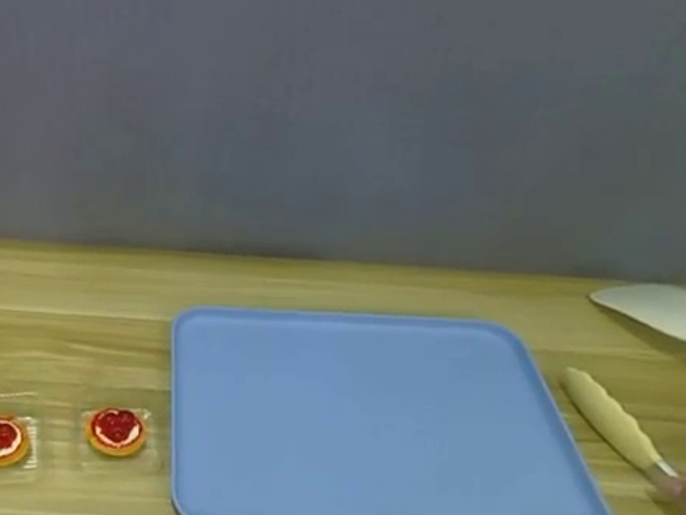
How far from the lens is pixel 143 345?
581 mm

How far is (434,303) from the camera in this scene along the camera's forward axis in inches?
28.37

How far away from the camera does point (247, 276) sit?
0.669 metres

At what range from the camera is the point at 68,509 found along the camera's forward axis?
469 mm

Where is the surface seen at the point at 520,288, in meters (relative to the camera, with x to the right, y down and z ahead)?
(0.161, 0.032, 0.765)

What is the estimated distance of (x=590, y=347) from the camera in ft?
2.388

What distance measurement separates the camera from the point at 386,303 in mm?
697

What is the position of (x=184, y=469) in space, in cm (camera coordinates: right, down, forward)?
(-11.1, 17.0, 50.7)

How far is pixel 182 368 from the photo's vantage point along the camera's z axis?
0.571m

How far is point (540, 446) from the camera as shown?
1.974ft

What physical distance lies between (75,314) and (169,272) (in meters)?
0.103

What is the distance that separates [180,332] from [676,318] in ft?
1.441

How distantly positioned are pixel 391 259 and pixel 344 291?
6.6 centimetres

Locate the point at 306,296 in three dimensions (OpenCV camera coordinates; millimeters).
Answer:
(-34, 40, 671)

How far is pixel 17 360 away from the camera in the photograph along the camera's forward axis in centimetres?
53.7

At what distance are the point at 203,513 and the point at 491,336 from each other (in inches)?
12.20

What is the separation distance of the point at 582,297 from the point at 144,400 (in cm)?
44.2
